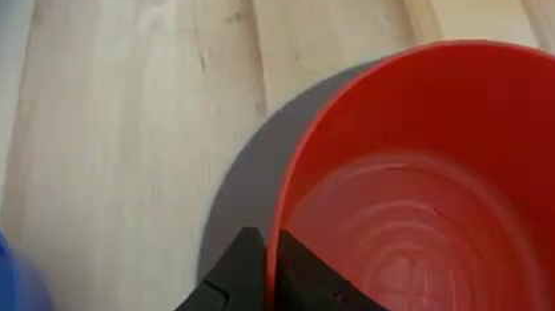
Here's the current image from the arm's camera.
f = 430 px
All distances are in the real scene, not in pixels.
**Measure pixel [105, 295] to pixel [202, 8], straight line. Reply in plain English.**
Best guess: 16.8 cm.

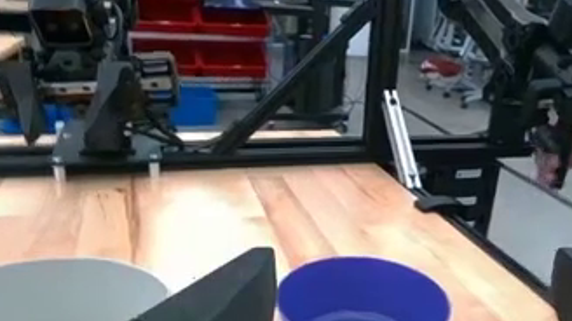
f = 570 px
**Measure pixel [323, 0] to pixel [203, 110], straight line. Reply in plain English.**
Best guess: 107.8 cm.

